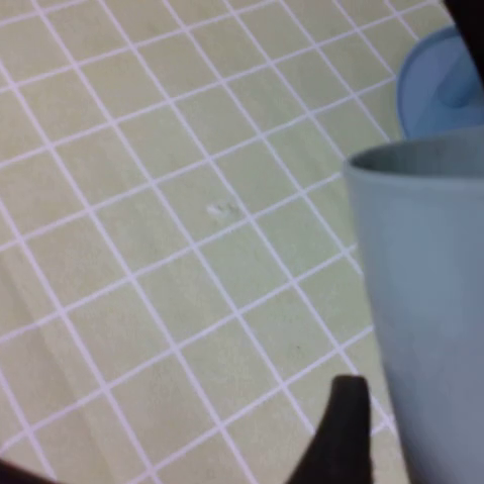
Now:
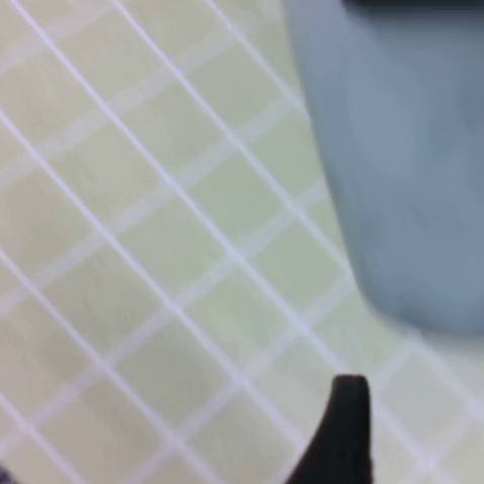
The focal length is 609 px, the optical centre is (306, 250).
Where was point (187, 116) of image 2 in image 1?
[299, 326]
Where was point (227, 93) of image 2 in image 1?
[334, 309]
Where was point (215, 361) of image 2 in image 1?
out of view
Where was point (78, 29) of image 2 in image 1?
[221, 247]
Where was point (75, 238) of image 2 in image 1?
[190, 427]
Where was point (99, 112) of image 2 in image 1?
[228, 317]
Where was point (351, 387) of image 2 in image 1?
on the gripper
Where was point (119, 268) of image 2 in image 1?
[224, 460]
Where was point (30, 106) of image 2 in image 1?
[174, 307]
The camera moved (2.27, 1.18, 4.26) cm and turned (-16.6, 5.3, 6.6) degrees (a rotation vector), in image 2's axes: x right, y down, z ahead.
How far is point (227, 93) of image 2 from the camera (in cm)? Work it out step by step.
In image 1: (334, 309)
Lens distortion: small
Corrected for the turn = (334, 309) rotated by (16.6, -5.3, -6.6) degrees = (274, 131)
Parallax in x = 274 − 227 = 47 px
Pixels from centre = 274 − 306 = -32 px
Depth = (focal length × move right − pixels from centre × move ahead) / parallax = (609 × 2.27 − (-32) × 4.26) / 47 = (1382.43 − (-136.32)) / 47 = 1518.75 / 47 = 32.3 cm
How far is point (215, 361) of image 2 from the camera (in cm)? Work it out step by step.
In image 1: out of view, so can't triangulate
Depth ≈ 29.1 cm
